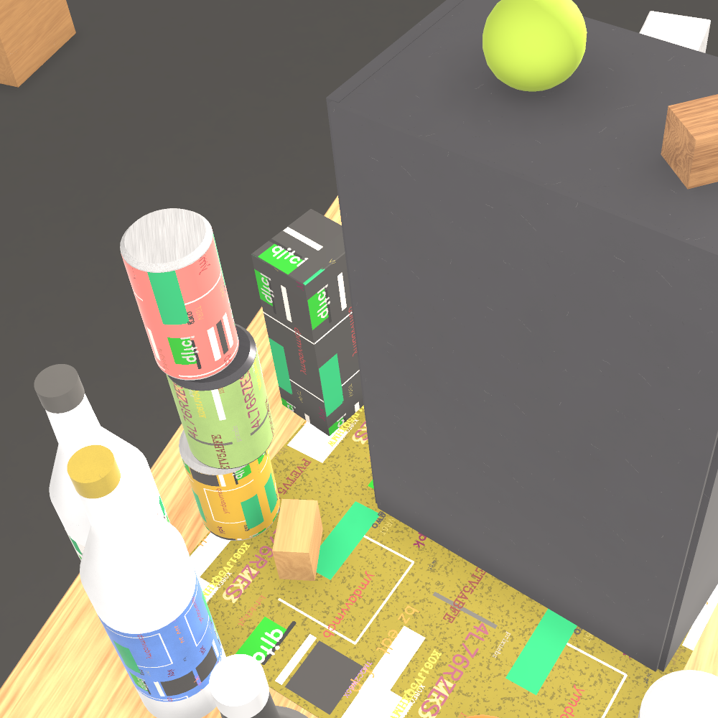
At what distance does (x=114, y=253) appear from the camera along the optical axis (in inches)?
104.11

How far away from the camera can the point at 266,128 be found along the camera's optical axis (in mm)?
2934

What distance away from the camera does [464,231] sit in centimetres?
68.6

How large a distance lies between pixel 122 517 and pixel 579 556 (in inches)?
13.87

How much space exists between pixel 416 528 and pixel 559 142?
45.3 centimetres

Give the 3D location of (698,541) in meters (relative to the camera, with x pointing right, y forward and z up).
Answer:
(0.230, 0.747, -0.123)

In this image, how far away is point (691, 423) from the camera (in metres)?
0.67

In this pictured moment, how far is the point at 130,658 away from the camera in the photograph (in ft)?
2.69

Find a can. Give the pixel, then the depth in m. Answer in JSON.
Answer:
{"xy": [181, 292], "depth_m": 0.774}

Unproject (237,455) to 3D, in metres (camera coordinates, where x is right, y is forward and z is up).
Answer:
(-0.100, 0.908, -0.080)

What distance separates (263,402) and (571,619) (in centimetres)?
31.4

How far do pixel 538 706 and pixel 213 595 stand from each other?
295 millimetres

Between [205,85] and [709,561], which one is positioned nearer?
[709,561]

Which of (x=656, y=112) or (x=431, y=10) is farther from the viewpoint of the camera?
(x=431, y=10)

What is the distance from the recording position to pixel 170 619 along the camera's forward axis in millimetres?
785

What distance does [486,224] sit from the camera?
0.67 m

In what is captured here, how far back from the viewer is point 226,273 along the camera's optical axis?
2.56m

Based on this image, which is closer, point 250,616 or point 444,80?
point 444,80
